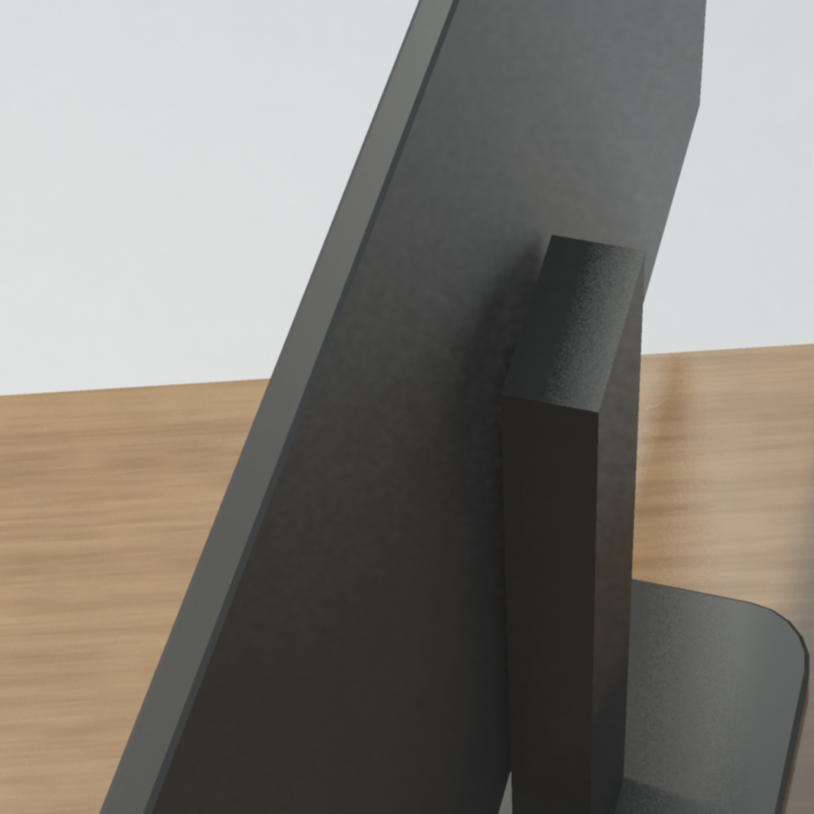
- the spot at pixel [506, 682] vs the spot at pixel [751, 626] closest: spot at pixel [506, 682]
- the spot at pixel [64, 643] depth estimate (cm): 92.5
- camera-nearest of the spot at pixel [549, 461] and the spot at pixel [634, 614]: spot at pixel [549, 461]
- the spot at pixel [546, 782] range from camera (cm): 77.4
